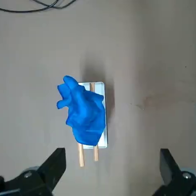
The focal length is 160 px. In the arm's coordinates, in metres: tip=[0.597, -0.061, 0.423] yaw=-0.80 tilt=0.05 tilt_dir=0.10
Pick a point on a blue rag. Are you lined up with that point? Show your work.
Blue rag: at (83, 111)
Spot straight below the gripper: (117, 103)
Gap right in the picture ≈ -0.084 m
Gap up in the picture ≈ -0.001 m
Picture right, in the arm's axes = (cos(yaw), sin(yaw)) = (cos(-0.80), sin(-0.80)) = (0.697, -0.717)
Picture up, in the arm's axes = (-sin(yaw), cos(yaw)) = (0.717, 0.697)
Move = gap right × picture right + gap up × picture up = -0.084 × (0.697, -0.717) + (-0.001) × (0.717, 0.697) = (-0.059, 0.060) m
Target = tip + move = (0.597, -0.061) + (-0.059, 0.060) = (0.538, -0.001) m
Length of the move = √((-0.059)² + 0.060²) = 0.084 m
Lined up (within 0.02 m)? 0.084 ≥ 0.02, so no
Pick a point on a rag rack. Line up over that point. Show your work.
Rag rack: at (96, 153)
Spot straight below the gripper: (117, 103)
Gap right in the picture ≈ -0.075 m
Gap up in the picture ≈ -0.170 m
Picture right, in the arm's axes = (cos(yaw), sin(yaw)) = (cos(-0.80), sin(-0.80)) = (0.697, -0.717)
Picture up, in the arm's axes = (-sin(yaw), cos(yaw)) = (0.717, 0.697)
Move = gap right × picture right + gap up × picture up = -0.075 × (0.697, -0.717) + (-0.170) × (0.717, 0.697) = (-0.174, -0.065) m
Target = tip + move = (0.597, -0.061) + (-0.174, -0.065) = (0.423, -0.126) m
Length of the move = √((-0.174)² + (-0.065)²) = 0.186 m
Lined up to begin with (within 0.02 m)? 0.186 ≥ 0.02, so no
